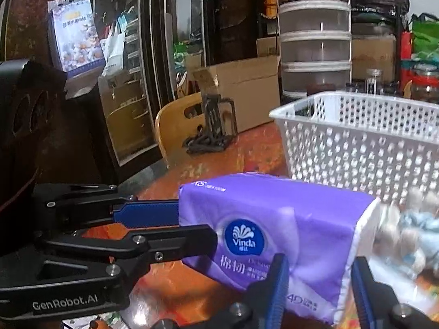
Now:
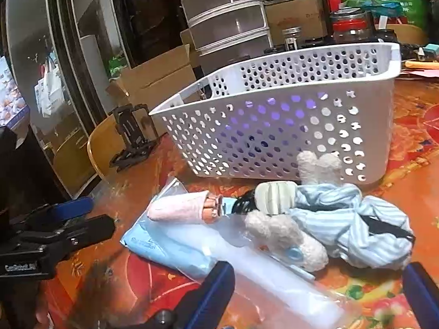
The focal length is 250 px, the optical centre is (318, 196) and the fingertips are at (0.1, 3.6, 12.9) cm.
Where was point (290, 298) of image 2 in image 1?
[401, 289]
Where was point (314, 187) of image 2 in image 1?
[419, 214]
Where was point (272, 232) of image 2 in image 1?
[403, 239]
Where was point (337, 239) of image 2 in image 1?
[437, 253]
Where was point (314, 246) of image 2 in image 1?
[421, 255]
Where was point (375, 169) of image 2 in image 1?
out of view
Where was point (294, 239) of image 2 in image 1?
[415, 247]
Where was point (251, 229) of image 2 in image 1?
[384, 235]
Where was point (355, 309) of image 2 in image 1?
[438, 305]
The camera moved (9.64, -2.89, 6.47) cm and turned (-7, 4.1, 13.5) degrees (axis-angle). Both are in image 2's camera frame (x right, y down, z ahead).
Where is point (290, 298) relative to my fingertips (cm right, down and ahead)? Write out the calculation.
In image 1: (401, 289)
Lens distortion: too large to triangulate
Depth by eye ~ 16.7 cm
Right of the camera ~ -2.0 cm
Down from the camera ~ 7.3 cm
Offset = (right, down, depth) - fingertips = (-2.0, 7.3, 16.7) - (0.1, 3.6, 12.9) = (-2.1, 3.7, 3.8) cm
Would the fingertips close on that exact spot? no
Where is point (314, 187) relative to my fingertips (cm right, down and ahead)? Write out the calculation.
In image 1: (419, 214)
Lens distortion: too large to triangulate
Depth by eye ~ 20.6 cm
Right of the camera = (x - centre x) * depth / focal length = (314 - 318) * 20.6 / 250 = -0.3 cm
Down from the camera = (y - centre y) * depth / focal length = (187 - 196) * 20.6 / 250 = -0.7 cm
Offset = (right, down, depth) - fingertips = (-0.3, -0.7, 20.6) - (0.1, 3.6, 12.9) = (-0.4, -4.3, 7.7) cm
Would the fingertips close on that exact spot? no
